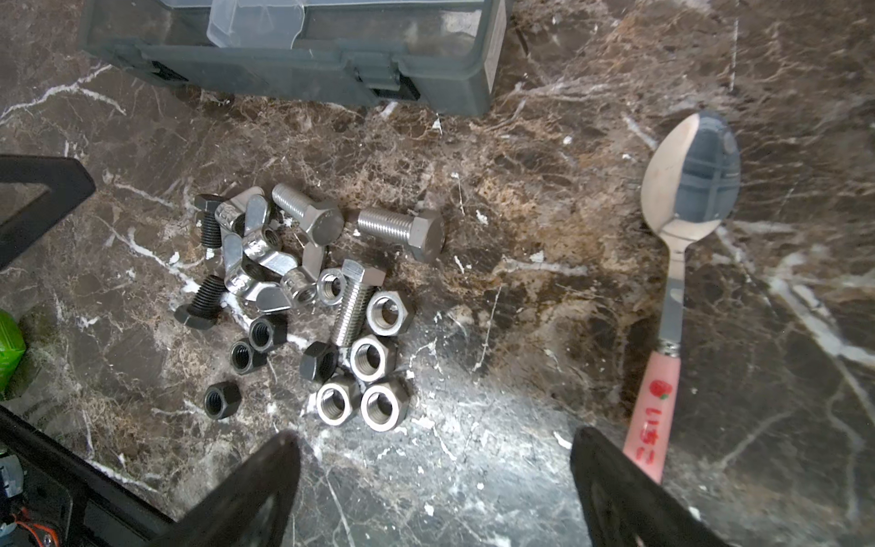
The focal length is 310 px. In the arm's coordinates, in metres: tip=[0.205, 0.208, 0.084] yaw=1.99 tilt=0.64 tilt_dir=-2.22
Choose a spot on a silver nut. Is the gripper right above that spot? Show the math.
Silver nut: at (390, 302)
Spot straight below the gripper: (482, 382)
Offset right in the image ≈ -0.055 m
Offset up in the image ≈ 0.040 m
Image right, in the arm's axes = (cos(yaw), sin(yaw)) = (cos(1.99), sin(1.99)) = (-0.407, 0.913)
Image up, in the arm's axes = (-sin(yaw), cos(yaw)) = (-0.913, -0.407)
Move = offset right * image right + offset up * image up = -0.055 * (-0.407, 0.913) + 0.040 * (-0.913, -0.407) = (-0.014, -0.066) m
New position = tip + move = (0.205, 0.208) + (-0.014, -0.066) = (0.191, 0.142) m
Length of the move = sqrt((-0.014)^2 + (-0.066)^2) = 0.067 m
Lined up (within 0.02 m)? 0.067 >= 0.02, so no
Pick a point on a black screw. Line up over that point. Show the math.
Black screw: at (208, 202)
Spot straight below the gripper: (482, 382)
Offset right in the image ≈ -0.193 m
Offset up in the image ≈ 0.107 m
Image right, in the arm's axes = (cos(yaw), sin(yaw)) = (cos(1.99), sin(1.99)) = (-0.407, 0.913)
Image up, in the arm's axes = (-sin(yaw), cos(yaw)) = (-0.913, -0.407)
Move = offset right * image right + offset up * image up = -0.193 * (-0.407, 0.913) + 0.107 * (-0.913, -0.407) = (-0.019, -0.220) m
New position = tip + move = (0.205, 0.208) + (-0.019, -0.220) = (0.186, -0.012) m
Length of the move = sqrt((-0.019)^2 + (-0.220)^2) = 0.221 m
Lined up to begin with (within 0.02 m)? 0.221 >= 0.02, so no
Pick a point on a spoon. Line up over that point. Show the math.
Spoon: at (691, 183)
Spot straight below the gripper: (482, 382)
Offset right in the image ≈ 0.089 m
Offset up in the image ≈ 0.085 m
Image right, in the arm's axes = (cos(yaw), sin(yaw)) = (cos(1.99), sin(1.99)) = (-0.407, 0.913)
Image up, in the arm's axes = (-sin(yaw), cos(yaw)) = (-0.913, -0.407)
Move = offset right * image right + offset up * image up = 0.089 * (-0.407, 0.913) + 0.085 * (-0.913, -0.407) = (-0.114, 0.047) m
New position = tip + move = (0.205, 0.208) + (-0.114, 0.047) = (0.091, 0.255) m
Length of the move = sqrt((-0.114)^2 + 0.047^2) = 0.123 m
Lined up to begin with (within 0.02 m)? 0.123 >= 0.02, so no
